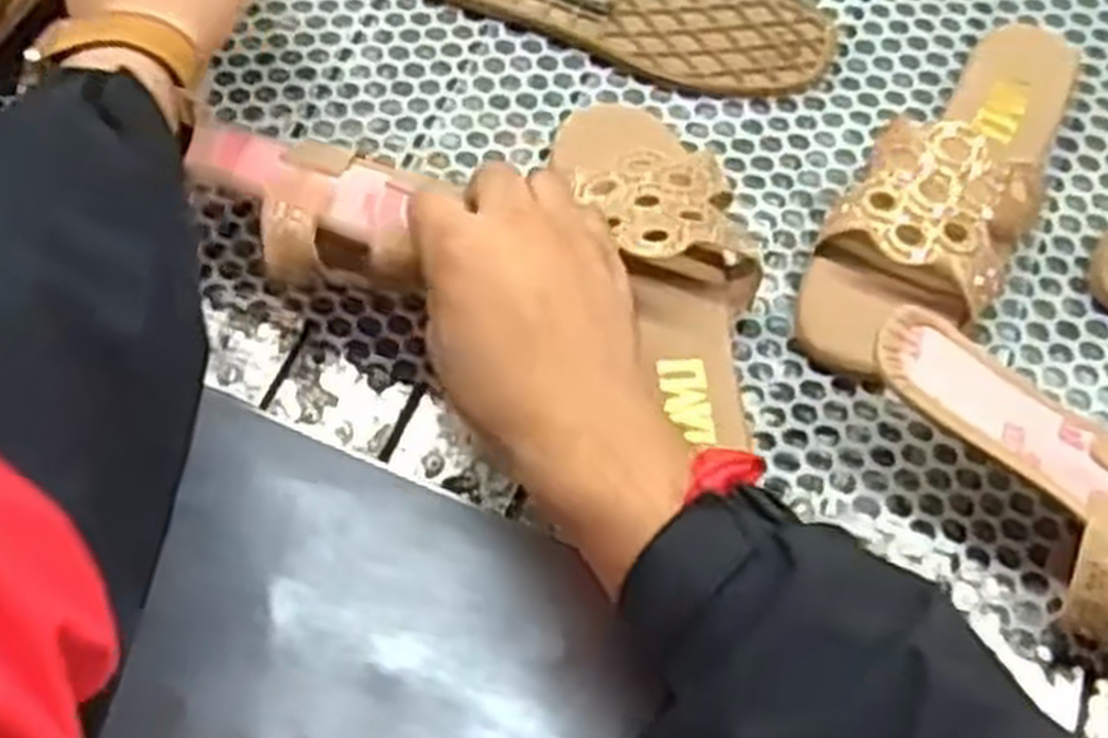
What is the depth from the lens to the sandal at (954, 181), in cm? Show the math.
Edges: (1047, 31), (840, 375)
Physical size parallel to the image plane ≈ 20.7 cm
Apparent size = √((1047 - 840)² + (375 - 31)²) = 401 px
Focal length ≈ 1180 px
Depth = focal length × physical size / apparent size = 1180 × 20.7 / 401 = 60.9 cm
